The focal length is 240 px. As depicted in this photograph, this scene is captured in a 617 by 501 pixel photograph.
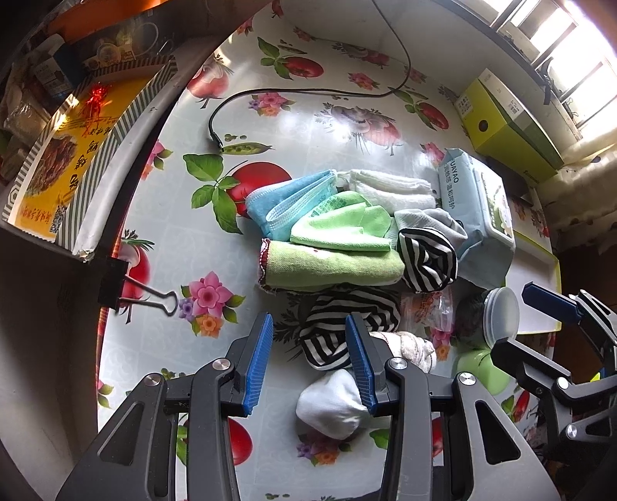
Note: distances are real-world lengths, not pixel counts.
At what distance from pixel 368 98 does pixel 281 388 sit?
400mm

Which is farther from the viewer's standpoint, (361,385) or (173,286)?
(173,286)

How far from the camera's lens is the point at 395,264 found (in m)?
0.177

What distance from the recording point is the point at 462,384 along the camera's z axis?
2.40 inches

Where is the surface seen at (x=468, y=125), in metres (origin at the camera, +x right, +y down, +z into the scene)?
(0.325, -0.268, 0.339)

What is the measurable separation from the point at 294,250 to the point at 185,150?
7.12 inches

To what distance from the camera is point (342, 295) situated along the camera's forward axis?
0.199m

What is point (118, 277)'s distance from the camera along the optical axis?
0.592 ft

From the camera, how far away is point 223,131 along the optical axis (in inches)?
9.28

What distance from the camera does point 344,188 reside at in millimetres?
237

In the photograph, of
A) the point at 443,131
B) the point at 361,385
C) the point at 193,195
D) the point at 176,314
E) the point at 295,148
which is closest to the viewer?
the point at 361,385

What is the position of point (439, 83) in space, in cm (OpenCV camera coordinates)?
(30.5, -40.3, 36.8)

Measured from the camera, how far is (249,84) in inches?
10.18

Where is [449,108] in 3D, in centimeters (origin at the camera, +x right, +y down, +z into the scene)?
(29.9, -31.6, 35.7)

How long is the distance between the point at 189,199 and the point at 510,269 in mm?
459

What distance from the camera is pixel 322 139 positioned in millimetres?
259

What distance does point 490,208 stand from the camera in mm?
205

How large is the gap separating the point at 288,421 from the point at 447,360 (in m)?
0.190

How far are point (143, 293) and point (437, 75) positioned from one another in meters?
0.650

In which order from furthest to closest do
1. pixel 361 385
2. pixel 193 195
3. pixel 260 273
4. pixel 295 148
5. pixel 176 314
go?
pixel 295 148
pixel 193 195
pixel 176 314
pixel 260 273
pixel 361 385

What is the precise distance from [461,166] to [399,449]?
0.303 meters

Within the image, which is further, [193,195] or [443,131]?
[443,131]

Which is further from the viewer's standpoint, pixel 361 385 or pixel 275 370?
pixel 275 370
